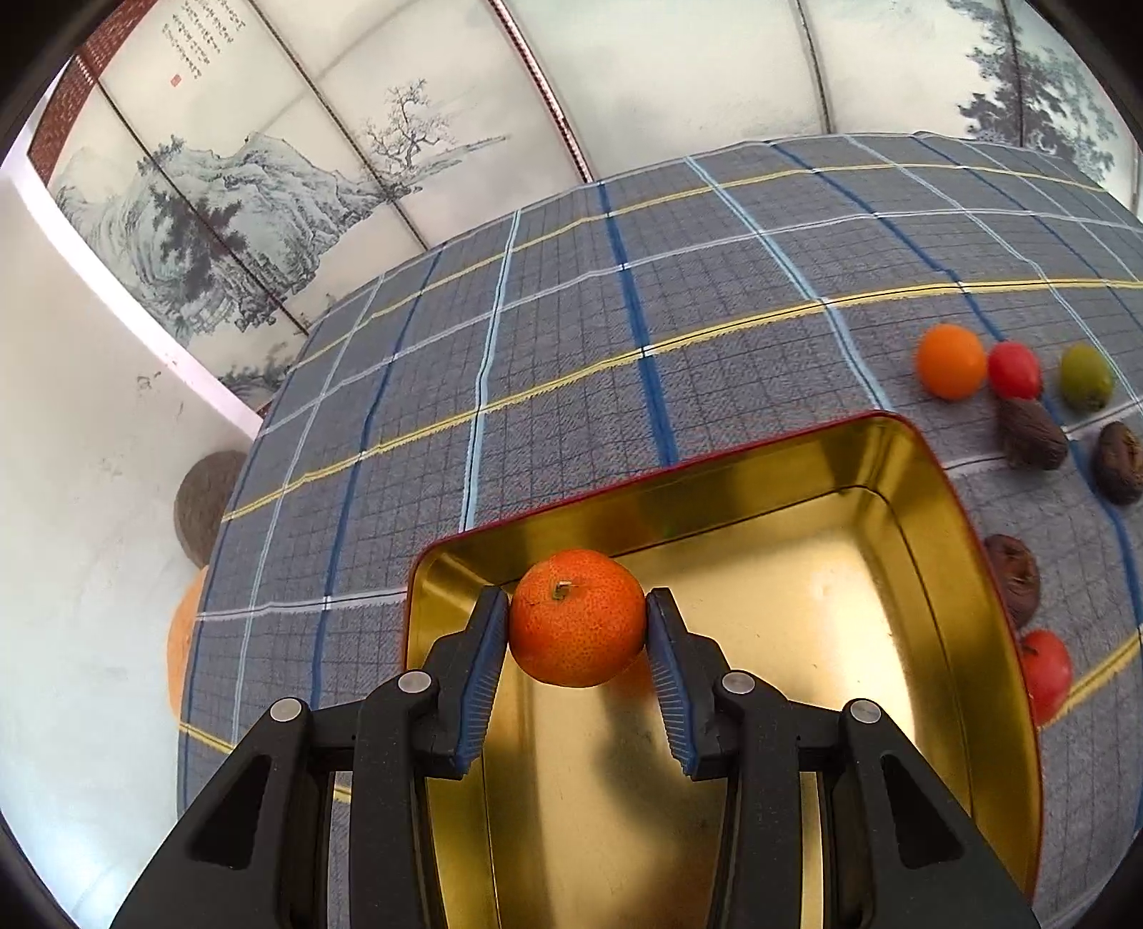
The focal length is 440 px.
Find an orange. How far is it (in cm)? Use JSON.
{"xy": [577, 620], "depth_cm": 10.2}
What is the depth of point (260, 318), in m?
1.034
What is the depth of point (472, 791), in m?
0.132
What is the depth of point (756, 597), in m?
0.143
